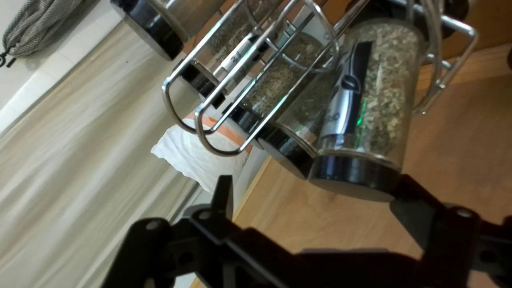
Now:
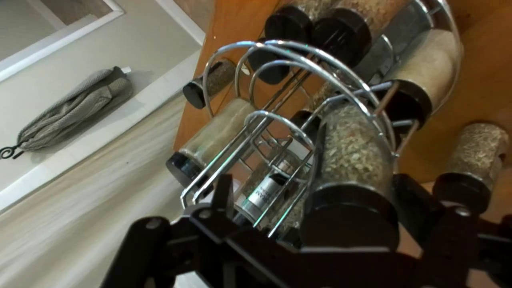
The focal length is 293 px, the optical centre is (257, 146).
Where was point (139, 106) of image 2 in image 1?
out of view
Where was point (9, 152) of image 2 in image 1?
[0, 60]
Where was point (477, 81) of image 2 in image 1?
out of view
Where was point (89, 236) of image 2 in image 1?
[106, 138]
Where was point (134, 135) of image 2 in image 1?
[127, 30]
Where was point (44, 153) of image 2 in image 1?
[37, 58]
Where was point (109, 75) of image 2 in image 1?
out of view
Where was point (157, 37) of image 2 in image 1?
out of view
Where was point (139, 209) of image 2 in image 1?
[149, 110]
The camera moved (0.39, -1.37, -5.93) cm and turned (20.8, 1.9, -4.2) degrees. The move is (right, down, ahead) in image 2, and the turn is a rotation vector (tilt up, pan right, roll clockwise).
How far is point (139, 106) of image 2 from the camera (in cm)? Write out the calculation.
Match in image 1: out of view, so can't triangulate
Estimated depth ≈ 172.9 cm
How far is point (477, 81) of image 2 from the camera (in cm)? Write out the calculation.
Match in image 1: out of view, so can't triangulate
Estimated depth ≈ 28.0 cm
